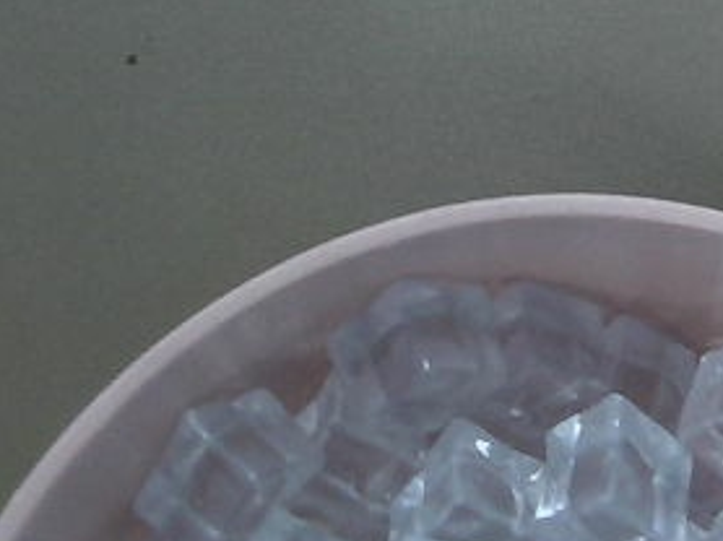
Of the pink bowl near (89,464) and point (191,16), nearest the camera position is the pink bowl near (89,464).
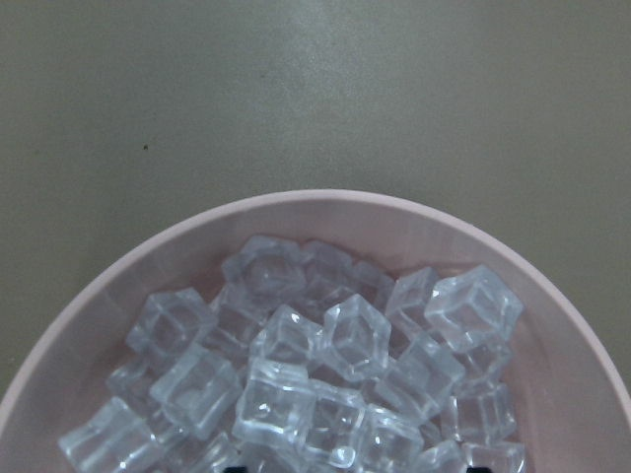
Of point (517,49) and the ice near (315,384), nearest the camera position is the ice near (315,384).
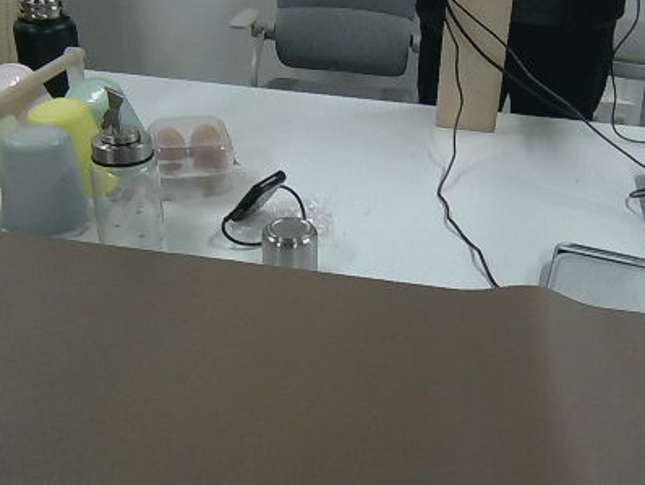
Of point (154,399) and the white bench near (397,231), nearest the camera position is point (154,399).
